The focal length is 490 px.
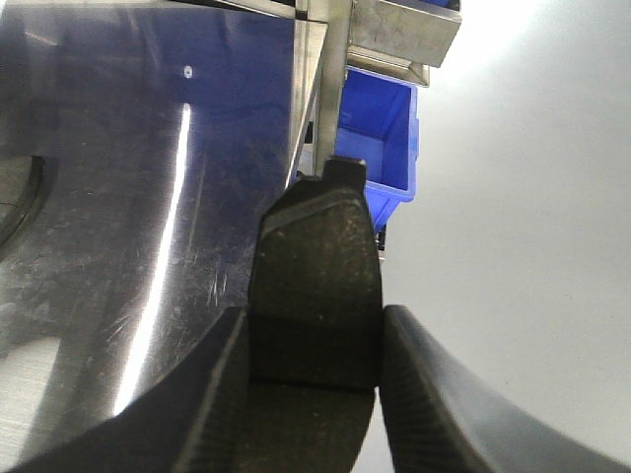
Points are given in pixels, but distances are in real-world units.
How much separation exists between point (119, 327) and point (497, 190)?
61.47 inches

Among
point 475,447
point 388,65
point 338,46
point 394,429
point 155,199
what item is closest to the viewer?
point 475,447

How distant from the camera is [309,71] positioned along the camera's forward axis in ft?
1.686

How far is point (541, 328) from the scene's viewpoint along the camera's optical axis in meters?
1.283

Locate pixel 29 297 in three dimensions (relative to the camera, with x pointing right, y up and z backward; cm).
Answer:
(-19.3, -5.4, -33.0)

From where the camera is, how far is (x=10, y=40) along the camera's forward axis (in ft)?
1.605

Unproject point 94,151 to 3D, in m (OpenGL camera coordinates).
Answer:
(-0.188, 0.056, -0.415)

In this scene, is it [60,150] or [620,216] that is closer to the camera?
[60,150]

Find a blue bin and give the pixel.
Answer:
(381, 127)

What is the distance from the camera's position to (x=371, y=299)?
0.123m

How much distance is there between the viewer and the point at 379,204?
1.081m

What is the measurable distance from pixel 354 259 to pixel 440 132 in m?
1.792

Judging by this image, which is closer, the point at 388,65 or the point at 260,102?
the point at 260,102

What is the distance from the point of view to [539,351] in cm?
123.8

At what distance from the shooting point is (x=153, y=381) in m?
0.317

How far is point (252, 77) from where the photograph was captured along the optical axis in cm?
49.8

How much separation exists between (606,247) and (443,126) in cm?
69.2

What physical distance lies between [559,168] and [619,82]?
69.0cm
